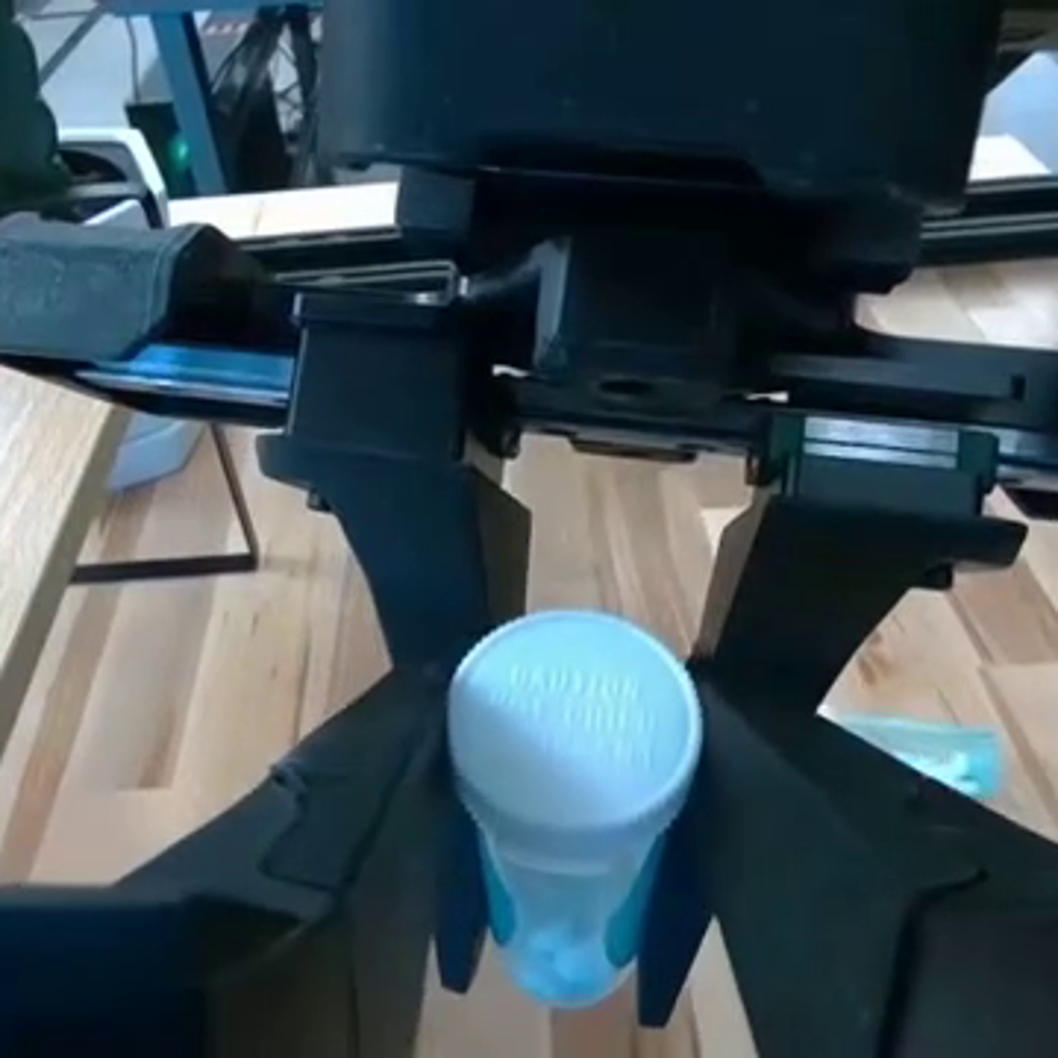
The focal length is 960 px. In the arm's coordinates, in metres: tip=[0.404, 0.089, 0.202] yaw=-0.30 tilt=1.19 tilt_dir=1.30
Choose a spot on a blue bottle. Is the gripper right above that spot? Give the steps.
Blue bottle: pixel (568, 771)
Where the gripper would land: (582, 703)
Error right in the image ≈ -0.002 m
Error up in the image ≈ -0.017 m
Image right, in the arm's axes = (cos(yaw), sin(yaw)) = (cos(-0.30), sin(-0.30)) = (0.955, -0.296)
Image up, in the arm's axes = (-sin(yaw), cos(yaw)) = (0.296, 0.955)
Move = error right * image right + error up * image up = -0.002 * (0.955, -0.296) + (-0.017) * (0.296, 0.955) = (-0.007, -0.016) m
Target = tip + move = (0.404, 0.089) + (-0.007, -0.016) = (0.397, 0.073) m
Length of the move = sqrt((-0.007)^2 + (-0.016)^2) = 0.017 m
Lined up (within 0.02 m)? 0.017 < 0.02, so yes
